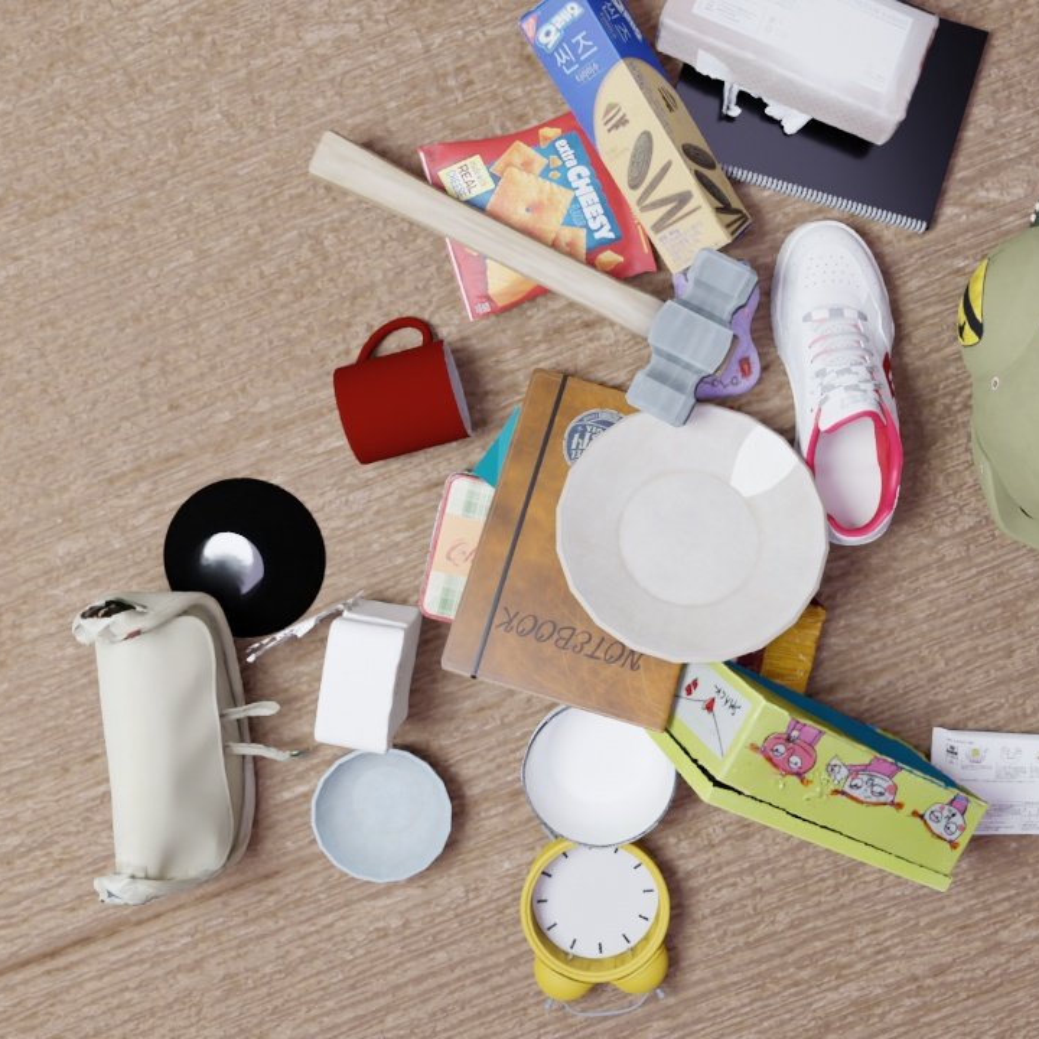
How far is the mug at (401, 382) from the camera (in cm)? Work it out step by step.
Edge pixels: (384, 324), (418, 451)
Actual size: about 9.6 cm
Apparent size = sqrt((418 - 384)^2 + (451 - 324)^2) = 131 px
Focal length: about 1320 px
Distance = focal length * actual size / apparent size = 1320 * 9.6 / 131 = 96.7 cm
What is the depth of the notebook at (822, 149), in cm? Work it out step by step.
Edge pixels: (676, 87), (974, 87)
Actual size: about 21.7 cm
Apparent size = 974 - 676 = 298 px
Distance = focal length * actual size / apparent size = 1320 * 21.7 / 298 = 96.1 cm
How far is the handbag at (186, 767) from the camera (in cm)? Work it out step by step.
Edge pixels: (143, 591), (143, 904)
Actual size: about 22.1 cm
Apparent size = 904 - 591 = 313 px
Distance = focal length * actual size / apparent size = 1320 * 22.1 / 313 = 93.2 cm
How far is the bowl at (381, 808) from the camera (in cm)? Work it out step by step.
Edge pixels: (310, 816), (452, 816)
Actual size: about 10.9 cm
Apparent size = 452 - 310 = 142 px
Distance = focal length * actual size / apparent size = 1320 * 10.9 / 142 = 101.3 cm
